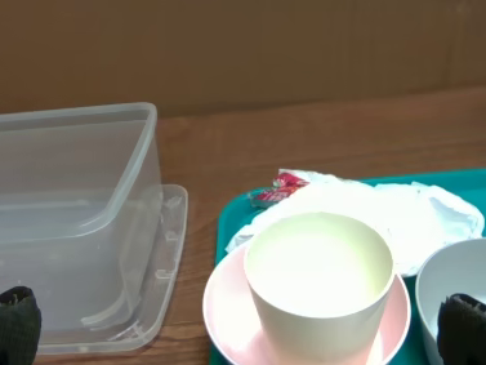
To push the white cup near (319, 257) off the farther of the photo's left and right edges, which side of it do I poke, right or left?
(A) left
(B) right
(B)
Say someone nudges the white napkin near (424, 219) straight away from the middle of the picture. Would it slide left or right?
(A) left
(B) right
(B)
